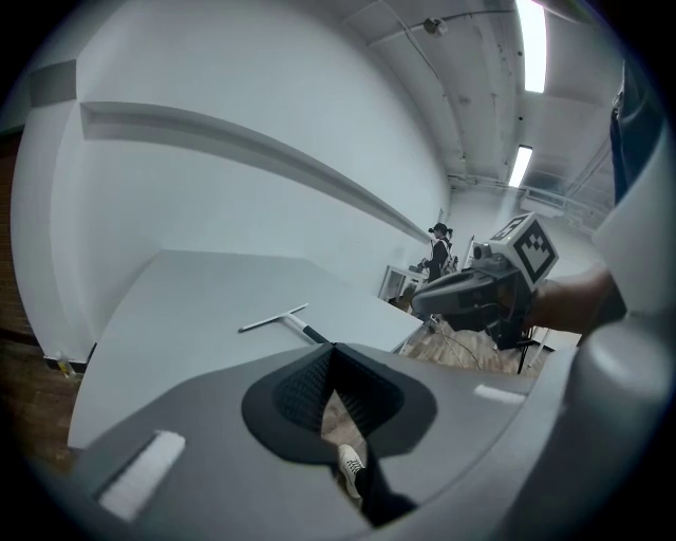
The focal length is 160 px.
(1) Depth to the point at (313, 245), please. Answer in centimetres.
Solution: around 139.0 cm
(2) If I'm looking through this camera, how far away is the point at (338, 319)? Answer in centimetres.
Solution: around 52.1 cm
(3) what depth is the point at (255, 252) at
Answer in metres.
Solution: around 1.061 m
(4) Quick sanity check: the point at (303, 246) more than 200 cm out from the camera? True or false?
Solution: false
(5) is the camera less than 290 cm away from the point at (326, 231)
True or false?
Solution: true
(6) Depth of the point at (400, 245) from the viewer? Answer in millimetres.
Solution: around 2585 mm
